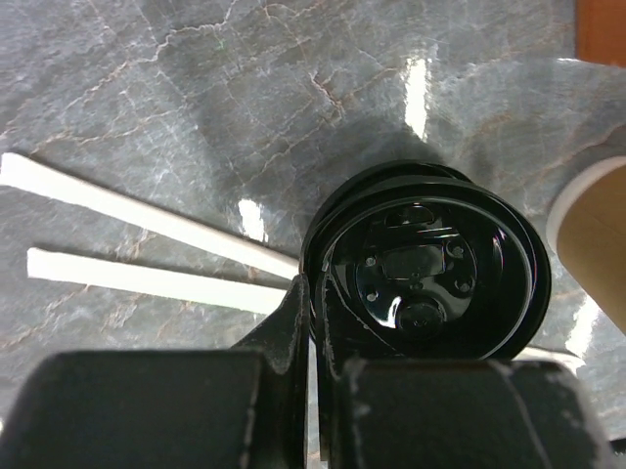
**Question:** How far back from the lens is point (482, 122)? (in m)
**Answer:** Approximately 0.166 meters

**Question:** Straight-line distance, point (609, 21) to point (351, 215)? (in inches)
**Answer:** Approximately 4.5 inches

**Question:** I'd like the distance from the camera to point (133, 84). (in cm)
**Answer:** Approximately 14.1 centimeters

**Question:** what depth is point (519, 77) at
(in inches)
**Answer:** Approximately 6.2 inches

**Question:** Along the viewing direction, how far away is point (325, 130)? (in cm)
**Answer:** Approximately 15.9 centimeters

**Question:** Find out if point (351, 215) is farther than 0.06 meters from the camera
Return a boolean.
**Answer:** True

